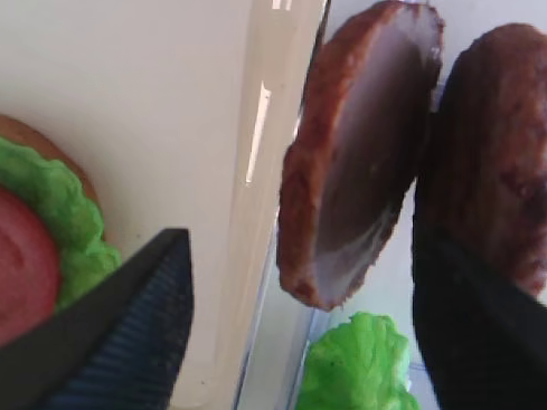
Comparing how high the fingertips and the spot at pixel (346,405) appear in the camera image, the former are higher.
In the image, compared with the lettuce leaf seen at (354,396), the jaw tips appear higher.
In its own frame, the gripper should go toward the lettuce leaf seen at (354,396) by 2 cm right and 11 cm down.
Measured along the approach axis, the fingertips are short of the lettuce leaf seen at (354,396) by 7 cm.
